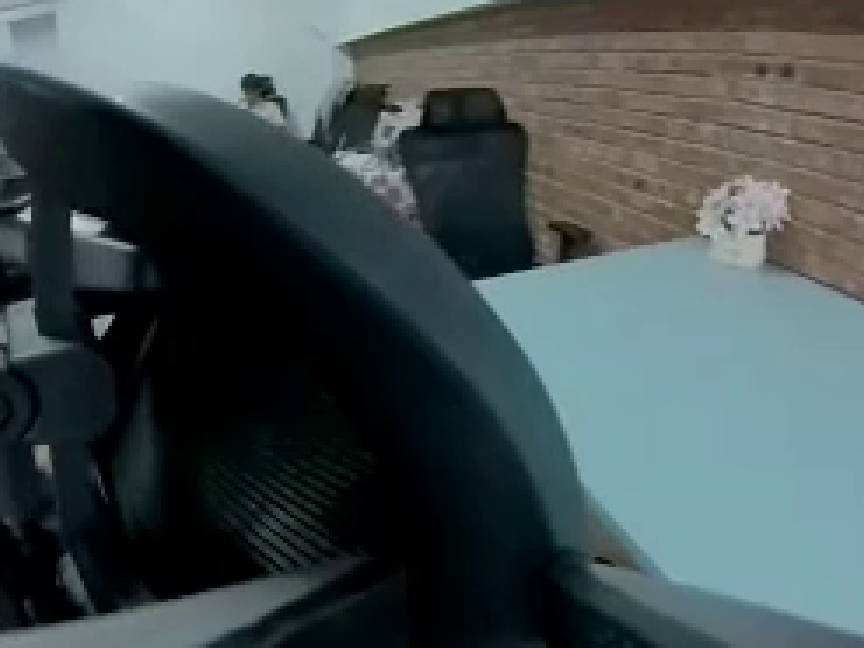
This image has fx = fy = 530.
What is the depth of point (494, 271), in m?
2.15
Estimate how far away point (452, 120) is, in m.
2.08
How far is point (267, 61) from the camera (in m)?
4.54
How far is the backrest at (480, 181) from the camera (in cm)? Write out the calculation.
Physical size ~ 45.6 cm
Edge pixels: (413, 186), (525, 179)
Apparent size = sqrt((525 - 413)**2 + (186 - 179)**2) = 112 px
Depth = focal length * physical size / apparent size = 530 * 45.6 / 112 = 215.8 cm
